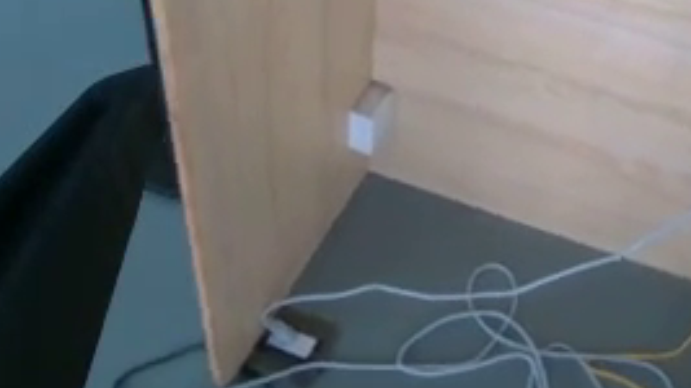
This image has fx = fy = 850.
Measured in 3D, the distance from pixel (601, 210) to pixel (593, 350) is 0.21 m.
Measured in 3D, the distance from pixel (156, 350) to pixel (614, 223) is 0.70 m.
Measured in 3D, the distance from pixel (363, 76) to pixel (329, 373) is 0.43 m.
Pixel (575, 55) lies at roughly 1.13 m from the camera.
